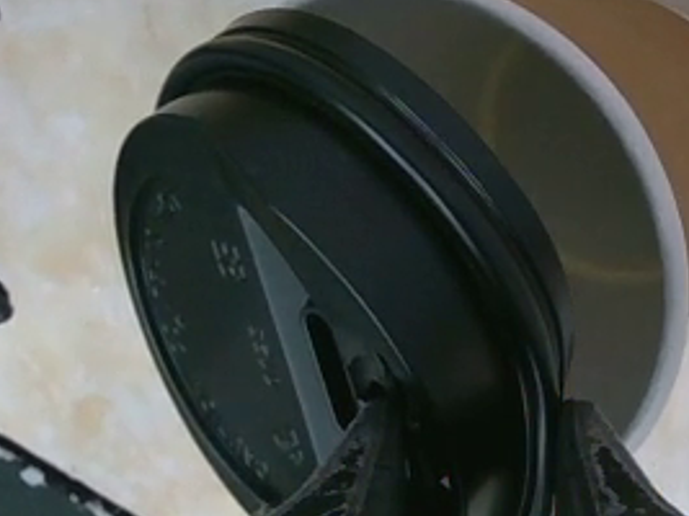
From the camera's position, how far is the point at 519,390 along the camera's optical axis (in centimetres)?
13.6

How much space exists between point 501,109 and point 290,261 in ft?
0.108

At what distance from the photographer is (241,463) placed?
182 millimetres

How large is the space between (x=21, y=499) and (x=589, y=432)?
337 millimetres

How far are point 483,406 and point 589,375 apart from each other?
20 millimetres

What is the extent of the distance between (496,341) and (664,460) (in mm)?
148

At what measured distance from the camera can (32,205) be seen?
14.49 inches

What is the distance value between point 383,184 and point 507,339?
0.078ft

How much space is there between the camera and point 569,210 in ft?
0.462

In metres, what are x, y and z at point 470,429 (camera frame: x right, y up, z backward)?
(0.016, -0.021, -0.134)

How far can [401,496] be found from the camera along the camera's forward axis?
0.105 m

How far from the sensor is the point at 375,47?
14.1 cm

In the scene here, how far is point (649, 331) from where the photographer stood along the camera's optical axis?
0.153 m

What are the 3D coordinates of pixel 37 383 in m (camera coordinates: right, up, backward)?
(-0.101, -0.042, -0.397)

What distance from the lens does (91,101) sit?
1.110ft

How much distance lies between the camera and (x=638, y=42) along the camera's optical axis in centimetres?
20.1

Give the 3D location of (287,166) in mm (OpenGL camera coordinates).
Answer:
(-6, 11, -140)
